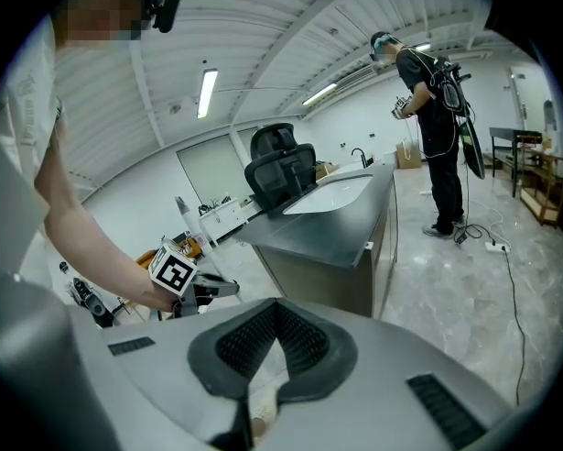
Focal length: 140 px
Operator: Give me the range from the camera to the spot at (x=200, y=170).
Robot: 3.088 m
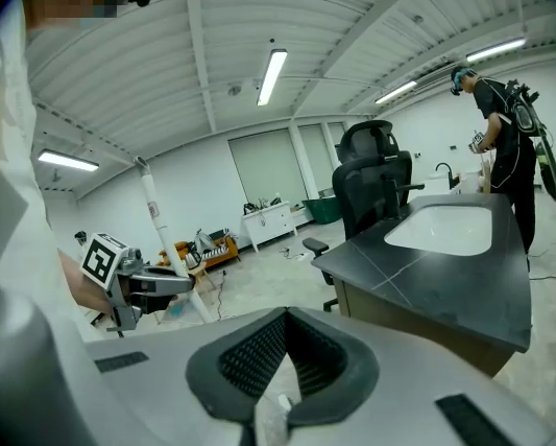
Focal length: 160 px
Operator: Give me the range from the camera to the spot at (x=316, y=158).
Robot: 3.952 m
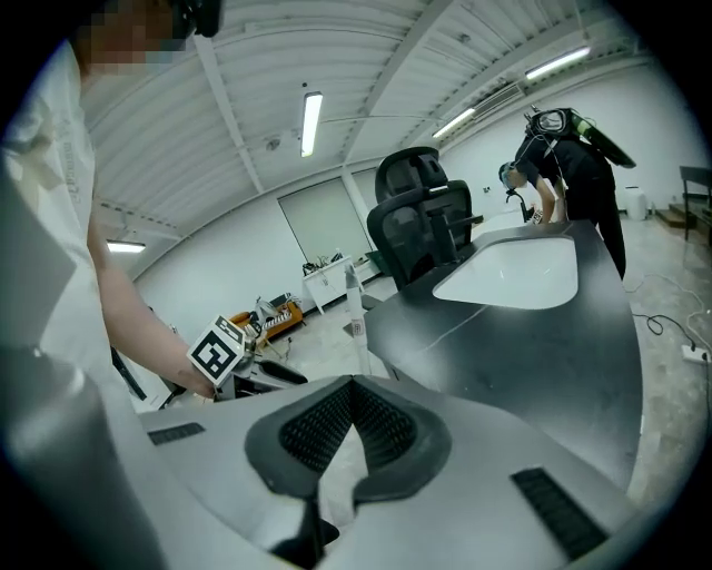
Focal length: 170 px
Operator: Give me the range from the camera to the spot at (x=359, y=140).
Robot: 2.740 m
